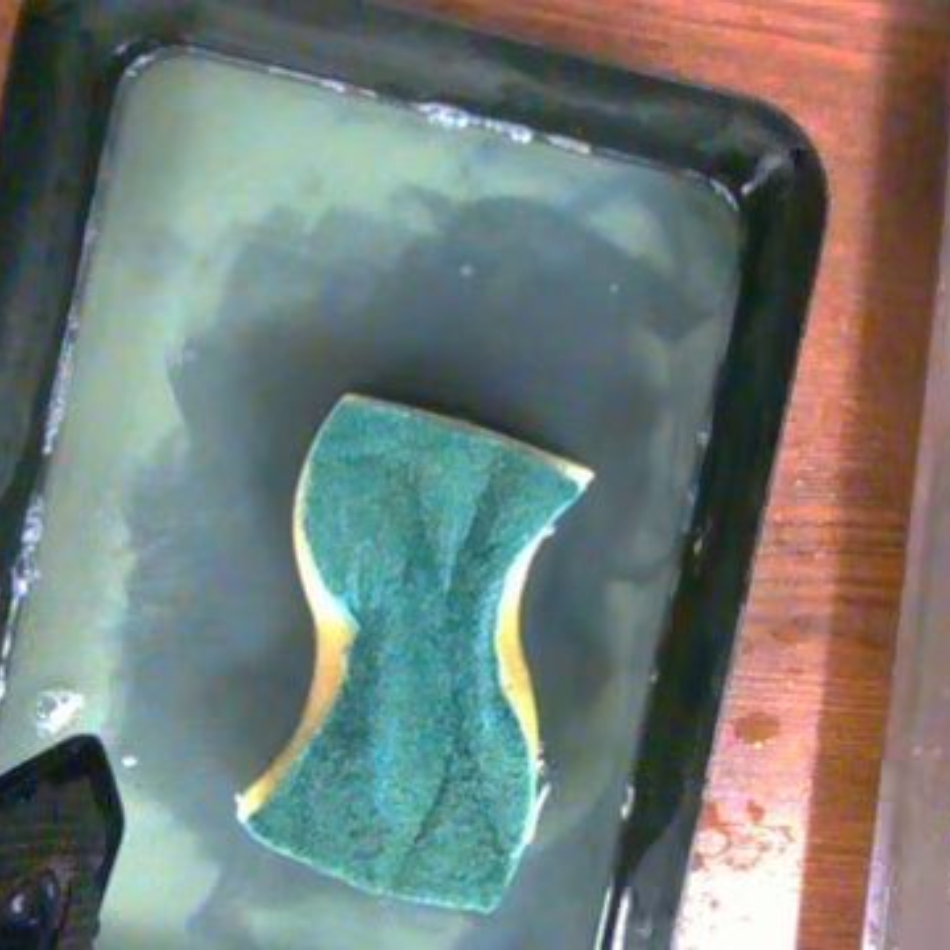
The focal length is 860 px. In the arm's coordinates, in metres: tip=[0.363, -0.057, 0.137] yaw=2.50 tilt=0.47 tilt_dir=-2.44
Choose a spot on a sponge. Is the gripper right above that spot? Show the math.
Sponge: at (394, 795)
Where the gripper would land: (488, 617)
Offset right in the picture ≈ -0.022 m
Offset up in the picture ≈ -0.044 m
Picture right, in the arm's axes = (cos(yaw), sin(yaw)) = (cos(2.50), sin(2.50)) = (-0.801, 0.598)
Picture up, in the arm's axes = (-sin(yaw), cos(yaw)) = (-0.598, -0.801)
Move = offset right · picture right + offset up · picture up = -0.022 · (-0.801, 0.598) + (-0.044) · (-0.598, -0.801) = (0.044, 0.022) m
Goal = tip + move = (0.363, -0.057) + (0.044, 0.022) = (0.407, -0.035) m
Distance to move = √(0.044² + 0.022²) = 0.049 m
Lined up (within 0.02 m)? 0.049 ≥ 0.02, so no
